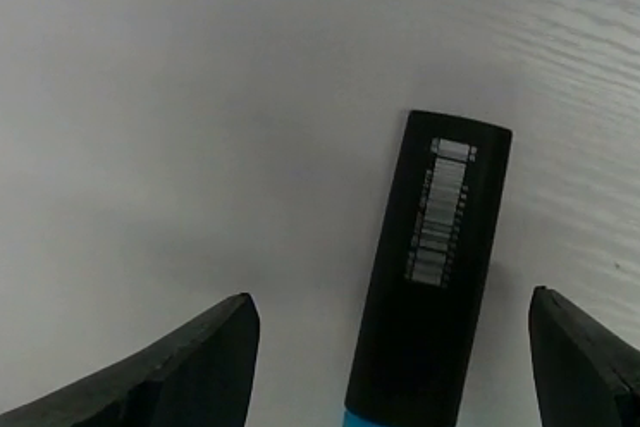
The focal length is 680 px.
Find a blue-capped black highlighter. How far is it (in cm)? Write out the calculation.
Pixel: (427, 298)
Edges: (362, 318), (473, 341)
Apparent size = √((473 − 362)² + (341 − 318)²) = 113 px
Physical size ≈ 2.6 cm
Distance from the camera = focal length × physical size ÷ apparent size = 680 × 2.6 ÷ 113 = 15.6 cm
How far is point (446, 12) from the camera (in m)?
0.16
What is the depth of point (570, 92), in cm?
15.8
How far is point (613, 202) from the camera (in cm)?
16.2
